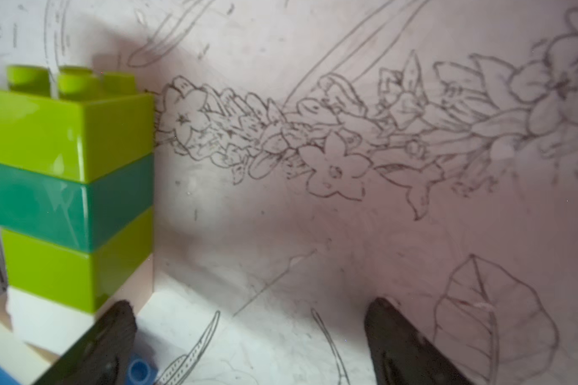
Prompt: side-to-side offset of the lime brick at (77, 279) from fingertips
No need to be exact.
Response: 5 cm to the left.

